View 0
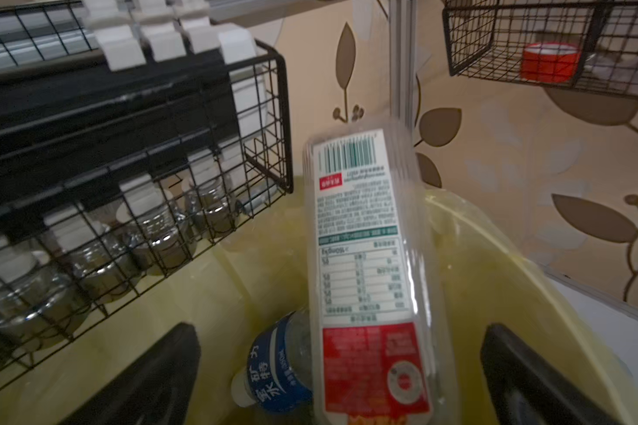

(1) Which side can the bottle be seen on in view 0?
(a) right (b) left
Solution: (b)
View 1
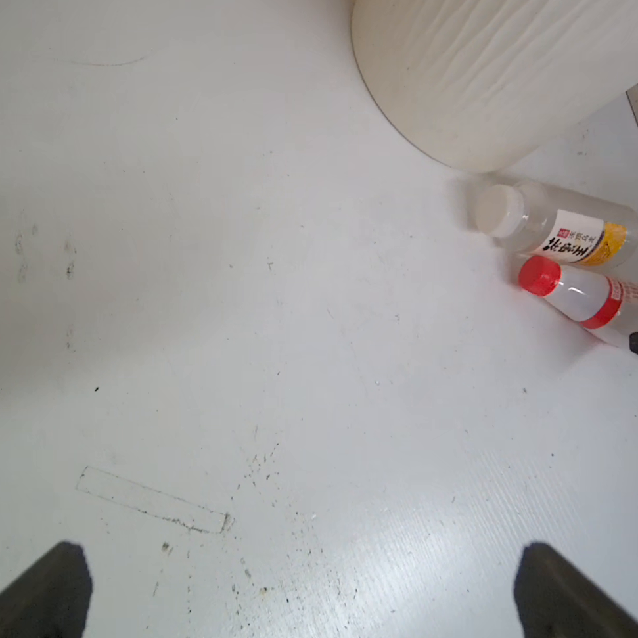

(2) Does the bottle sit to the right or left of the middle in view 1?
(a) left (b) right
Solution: (b)
